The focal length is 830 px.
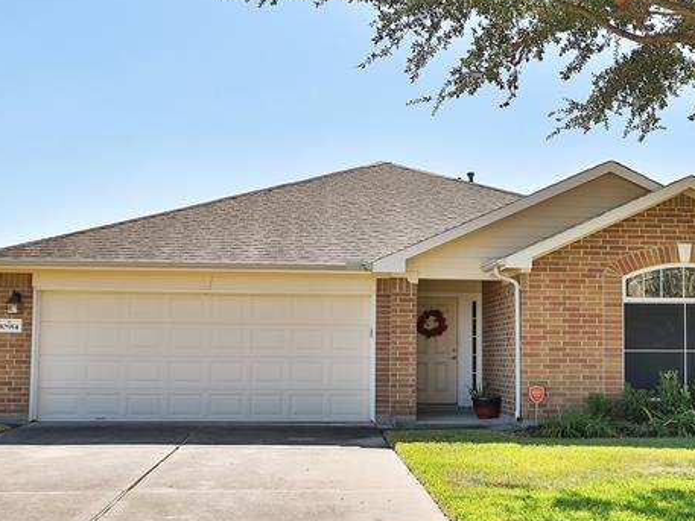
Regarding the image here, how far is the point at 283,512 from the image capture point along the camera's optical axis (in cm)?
662

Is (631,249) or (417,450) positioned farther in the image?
(631,249)

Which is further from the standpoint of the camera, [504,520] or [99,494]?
[99,494]

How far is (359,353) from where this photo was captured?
539 inches

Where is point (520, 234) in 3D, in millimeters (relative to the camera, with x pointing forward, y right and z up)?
(13815, 2939, 431)

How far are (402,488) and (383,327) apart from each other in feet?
20.1

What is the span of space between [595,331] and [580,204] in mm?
2646

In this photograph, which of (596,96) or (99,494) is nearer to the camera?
(99,494)

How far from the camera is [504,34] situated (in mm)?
9984

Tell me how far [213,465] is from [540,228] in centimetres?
729

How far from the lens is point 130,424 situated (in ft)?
43.8

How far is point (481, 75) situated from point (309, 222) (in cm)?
576

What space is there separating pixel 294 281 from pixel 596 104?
5.52 meters

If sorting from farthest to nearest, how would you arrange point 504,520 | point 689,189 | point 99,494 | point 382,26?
point 689,189 > point 382,26 > point 99,494 > point 504,520

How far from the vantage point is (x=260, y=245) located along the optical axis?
46.1ft

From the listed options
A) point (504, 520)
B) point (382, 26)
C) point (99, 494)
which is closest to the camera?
point (504, 520)

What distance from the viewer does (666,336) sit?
12653 millimetres

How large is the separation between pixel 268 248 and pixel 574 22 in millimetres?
6275

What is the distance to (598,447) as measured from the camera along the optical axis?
33.1 feet

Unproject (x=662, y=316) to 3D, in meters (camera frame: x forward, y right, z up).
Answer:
(12.67, 4.98, -0.89)

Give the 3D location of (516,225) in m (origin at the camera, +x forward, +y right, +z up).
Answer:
(13.81, 2.86, 0.58)

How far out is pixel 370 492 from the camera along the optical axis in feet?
24.3

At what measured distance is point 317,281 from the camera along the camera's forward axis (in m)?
13.7
